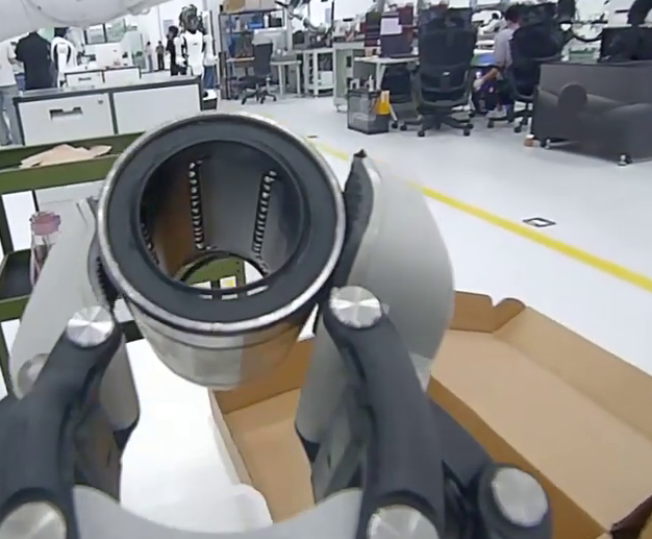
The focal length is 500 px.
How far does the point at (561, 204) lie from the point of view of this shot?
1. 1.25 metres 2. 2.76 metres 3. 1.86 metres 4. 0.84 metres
2.
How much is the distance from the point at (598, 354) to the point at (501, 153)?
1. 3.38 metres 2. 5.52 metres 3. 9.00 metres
1.
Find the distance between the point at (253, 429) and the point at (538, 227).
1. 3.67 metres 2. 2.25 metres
2.
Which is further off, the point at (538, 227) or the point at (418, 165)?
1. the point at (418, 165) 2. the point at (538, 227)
1.
